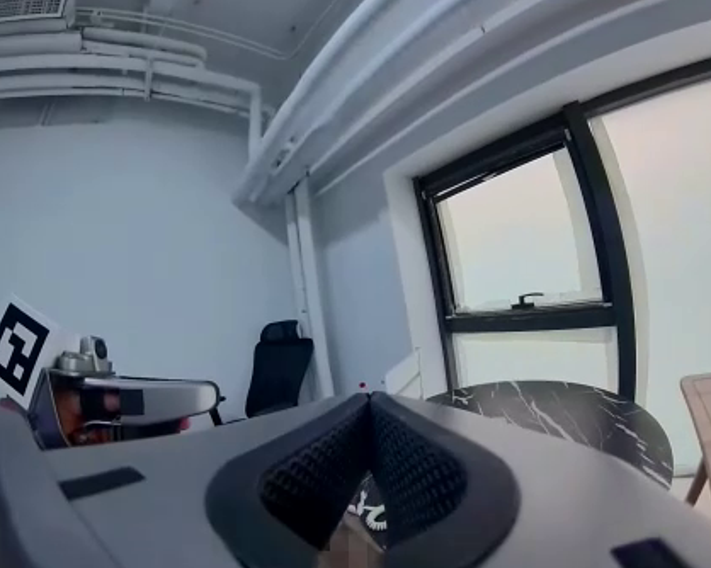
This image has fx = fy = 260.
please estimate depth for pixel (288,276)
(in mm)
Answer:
about 2070 mm
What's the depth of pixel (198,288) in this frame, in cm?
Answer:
about 167.2 cm
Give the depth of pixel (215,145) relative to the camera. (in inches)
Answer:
about 71.5 in
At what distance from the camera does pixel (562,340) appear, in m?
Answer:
about 0.974 m
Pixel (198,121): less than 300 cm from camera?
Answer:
yes
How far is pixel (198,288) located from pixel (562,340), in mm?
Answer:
about 2185 mm
